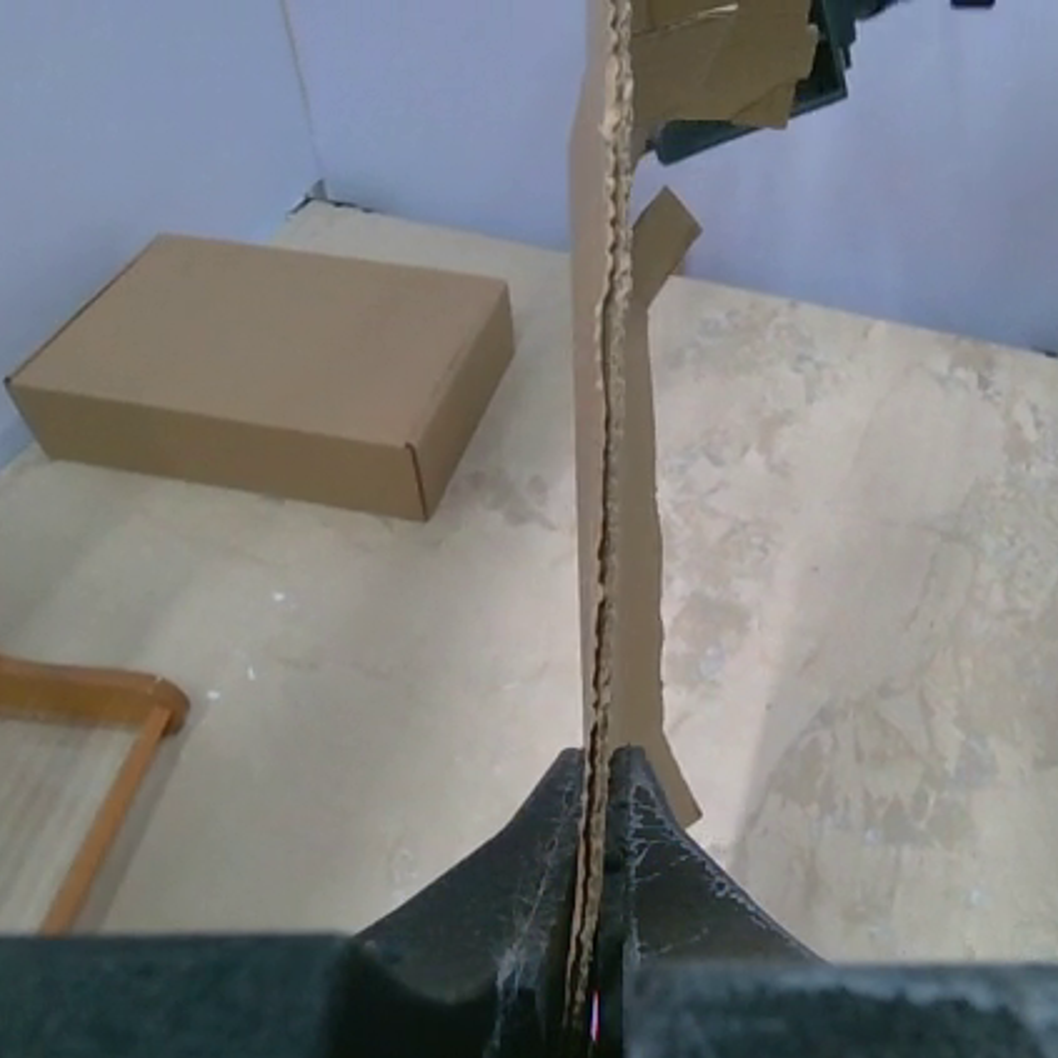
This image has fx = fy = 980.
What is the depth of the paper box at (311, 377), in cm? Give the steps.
Real span ≈ 27.4 cm
Opposite edges: (50, 338), (485, 403)
Span in pixels = sqrt((485 - 50)^2 + (403 - 338)^2) = 440 px
Depth = focal length * real span / span in pixels = 980 * 27.4 / 440 = 61.0 cm
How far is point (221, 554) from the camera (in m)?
0.579
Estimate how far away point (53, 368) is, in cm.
58.9
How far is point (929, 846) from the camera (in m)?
0.475
